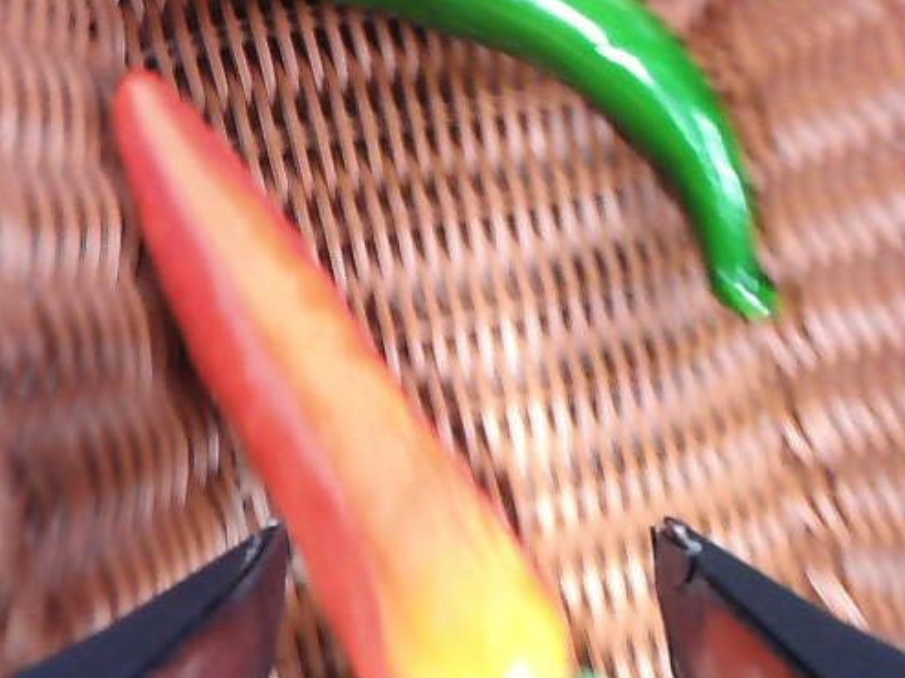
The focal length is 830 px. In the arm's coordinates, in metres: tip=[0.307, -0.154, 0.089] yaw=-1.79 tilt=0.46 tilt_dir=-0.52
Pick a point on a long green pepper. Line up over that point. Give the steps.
Long green pepper: pixel (570, 33)
Going straight down, the gripper lands at: (462, 560)
Offset right in the picture ≈ 0.026 m
Offset up in the picture ≈ 0.107 m
Picture right, in the arm's axes = (cos(yaw), sin(yaw)) = (cos(-1.79), sin(-1.79)) = (-0.217, -0.976)
Picture up, in the arm's axes = (-sin(yaw), cos(yaw)) = (0.976, -0.217)
Move = offset right × picture right + offset up × picture up = 0.026 × (-0.217, -0.976) + 0.107 × (0.976, -0.217) = (0.099, -0.049) m
Target = tip + move = (0.307, -0.154) + (0.099, -0.049) = (0.406, -0.203) m
Length of the move = √(0.099² + (-0.049)²) = 0.110 m
Lined up before the move (within 0.02 m)? 0.110 ≥ 0.02, so no
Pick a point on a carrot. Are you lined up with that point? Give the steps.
Carrot: pixel (334, 455)
Going straight down, the gripper lands at: (462, 560)
Offset right in the picture ≈ -0.022 m
Offset up in the picture ≈ 0.018 m
Picture right, in the arm's axes = (cos(yaw), sin(yaw)) = (cos(-1.79), sin(-1.79)) = (-0.217, -0.976)
Picture up, in the arm's axes = (-sin(yaw), cos(yaw)) = (0.976, -0.217)
Move = offset right × picture right + offset up × picture up = -0.022 × (-0.217, -0.976) + 0.018 × (0.976, -0.217) = (0.022, 0.018) m
Target = tip + move = (0.307, -0.154) + (0.022, 0.018) = (0.329, -0.136) m
Length of the move = √(0.022² + 0.018²) = 0.028 m
Lined up (within 0.02 m)? 0.028 ≥ 0.02, so no
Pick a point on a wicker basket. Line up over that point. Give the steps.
Wicker basket: pixel (900, 306)
Going straight down, the gripper lands at: (462, 560)
Offset right in the picture ≈ 0.094 m
Offset up in the picture ≈ 0.049 m
Picture right, in the arm's axes = (cos(yaw), sin(yaw)) = (cos(-1.79), sin(-1.79)) = (-0.217, -0.976)
Picture up, in the arm's axes = (-sin(yaw), cos(yaw)) = (0.976, -0.217)
Move = offset right × picture right + offset up × picture up = 0.094 × (-0.217, -0.976) + 0.049 × (0.976, -0.217) = (0.027, -0.102) m
Target = tip + move = (0.307, -0.154) + (0.027, -0.102) = (0.334, -0.256) m
Length of the move = √(0.027² + (-0.102)²) = 0.106 m
Lined up before the move (within 0.02 m)? 0.106 ≥ 0.02, so no
